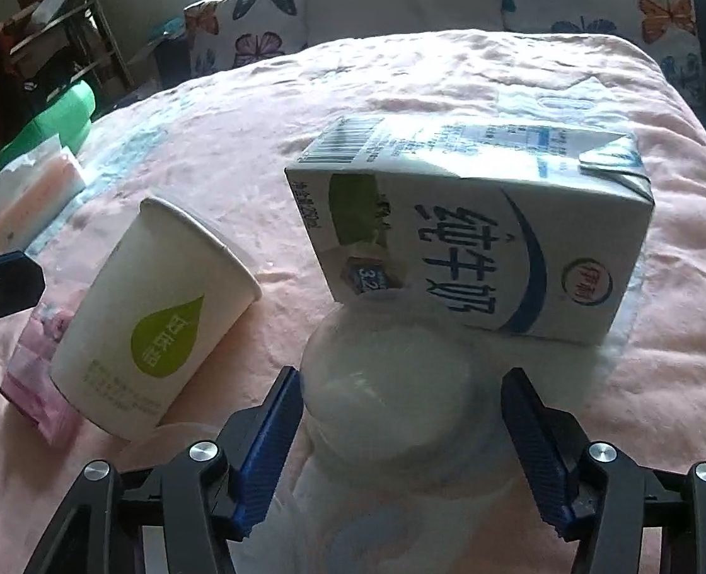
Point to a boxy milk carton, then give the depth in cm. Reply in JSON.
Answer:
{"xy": [481, 234], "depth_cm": 10.3}

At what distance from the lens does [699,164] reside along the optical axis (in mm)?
151

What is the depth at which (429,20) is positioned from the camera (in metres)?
0.83

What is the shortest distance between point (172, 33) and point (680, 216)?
177.6 centimetres

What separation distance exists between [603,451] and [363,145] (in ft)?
0.35

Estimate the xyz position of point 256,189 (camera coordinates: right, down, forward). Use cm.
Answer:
(-6.5, -6.3, 24.6)

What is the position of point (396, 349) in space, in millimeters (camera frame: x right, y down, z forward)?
(15, 21, 133)

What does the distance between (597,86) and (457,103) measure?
121 millimetres

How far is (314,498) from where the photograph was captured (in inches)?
4.61

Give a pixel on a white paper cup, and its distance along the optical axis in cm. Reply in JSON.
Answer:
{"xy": [147, 323], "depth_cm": 12.4}

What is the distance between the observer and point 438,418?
11.6 cm

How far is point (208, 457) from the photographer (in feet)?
0.25

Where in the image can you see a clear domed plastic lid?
(393, 392)

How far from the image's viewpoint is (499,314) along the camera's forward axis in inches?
4.94

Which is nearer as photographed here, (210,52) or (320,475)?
(320,475)

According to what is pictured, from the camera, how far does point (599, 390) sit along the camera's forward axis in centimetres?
10.8

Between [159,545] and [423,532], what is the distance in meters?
0.10

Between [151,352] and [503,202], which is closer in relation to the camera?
[503,202]

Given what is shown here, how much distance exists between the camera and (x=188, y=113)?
1.417 feet

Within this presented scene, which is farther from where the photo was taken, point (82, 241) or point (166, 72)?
point (166, 72)
